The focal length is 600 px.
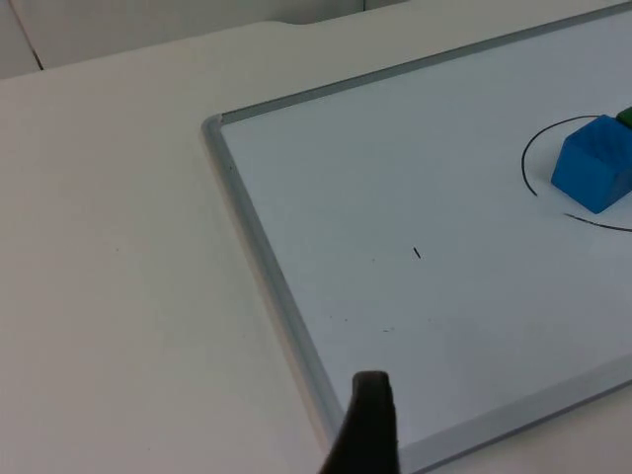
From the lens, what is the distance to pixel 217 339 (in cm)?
44.8

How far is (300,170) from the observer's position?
1.837 feet

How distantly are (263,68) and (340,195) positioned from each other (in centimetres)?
21.7

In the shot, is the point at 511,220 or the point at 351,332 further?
the point at 511,220

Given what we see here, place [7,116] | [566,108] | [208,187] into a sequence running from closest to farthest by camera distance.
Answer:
[208,187], [566,108], [7,116]

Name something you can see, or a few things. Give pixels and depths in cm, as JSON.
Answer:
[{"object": "blue cube", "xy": [594, 163], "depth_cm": 48.0}]

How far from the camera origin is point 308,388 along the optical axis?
1.373ft

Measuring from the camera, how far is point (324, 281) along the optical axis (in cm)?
47.6

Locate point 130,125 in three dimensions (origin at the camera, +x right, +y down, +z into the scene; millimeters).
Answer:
(-191, -123, 616)

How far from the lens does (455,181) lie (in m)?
0.540

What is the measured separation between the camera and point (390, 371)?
424 mm

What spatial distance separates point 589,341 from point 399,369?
13.6 centimetres

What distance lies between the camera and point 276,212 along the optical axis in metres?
0.528

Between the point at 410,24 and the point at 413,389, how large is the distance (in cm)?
47.0

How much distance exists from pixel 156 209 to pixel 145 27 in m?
0.279

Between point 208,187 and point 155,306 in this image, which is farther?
point 208,187

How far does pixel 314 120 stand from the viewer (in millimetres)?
605

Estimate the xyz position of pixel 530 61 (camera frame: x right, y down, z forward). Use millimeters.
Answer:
(224, -198, 651)
